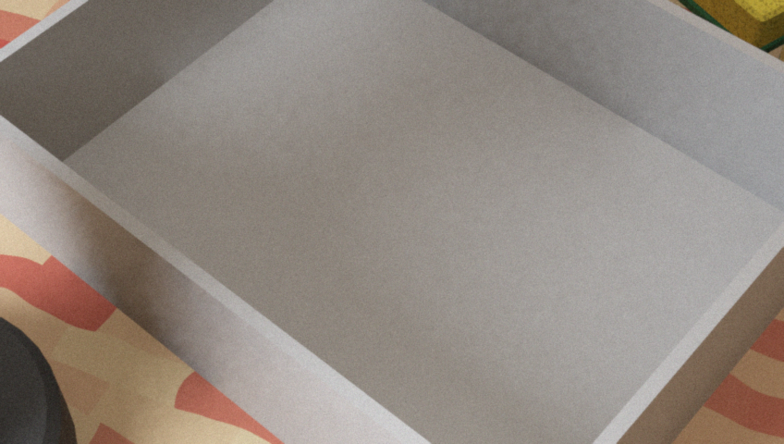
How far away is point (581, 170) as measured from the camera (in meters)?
0.544

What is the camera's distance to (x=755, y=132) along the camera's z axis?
1.678 feet

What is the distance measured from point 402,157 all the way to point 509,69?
0.069m

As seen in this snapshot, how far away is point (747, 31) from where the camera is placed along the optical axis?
574mm

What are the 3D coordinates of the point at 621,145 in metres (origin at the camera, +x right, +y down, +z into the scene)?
(0.096, -0.032, 0.552)

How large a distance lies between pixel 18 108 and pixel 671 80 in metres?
0.258

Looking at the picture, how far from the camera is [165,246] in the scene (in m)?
0.439

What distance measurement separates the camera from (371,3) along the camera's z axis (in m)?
0.606

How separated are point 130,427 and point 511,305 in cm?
15.0

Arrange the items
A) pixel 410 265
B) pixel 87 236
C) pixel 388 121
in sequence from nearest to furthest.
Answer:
pixel 87 236, pixel 410 265, pixel 388 121

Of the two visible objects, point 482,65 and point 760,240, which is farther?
point 482,65

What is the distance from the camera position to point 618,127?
55.8 cm

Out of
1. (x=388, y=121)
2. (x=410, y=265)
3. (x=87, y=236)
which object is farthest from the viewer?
(x=388, y=121)

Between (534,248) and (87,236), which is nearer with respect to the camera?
(87,236)

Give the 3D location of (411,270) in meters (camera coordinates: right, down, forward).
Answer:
(0.008, 0.019, 0.515)

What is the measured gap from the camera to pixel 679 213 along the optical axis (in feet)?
1.739

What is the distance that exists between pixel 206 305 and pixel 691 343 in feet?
0.517

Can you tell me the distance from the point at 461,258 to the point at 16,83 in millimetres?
185

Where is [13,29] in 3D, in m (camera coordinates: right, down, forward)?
(-0.174, -0.089, 0.604)

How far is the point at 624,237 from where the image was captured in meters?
0.523

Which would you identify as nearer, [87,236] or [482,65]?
[87,236]

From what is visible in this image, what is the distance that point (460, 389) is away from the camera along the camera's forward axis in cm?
48.2

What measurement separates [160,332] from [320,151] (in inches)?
4.31
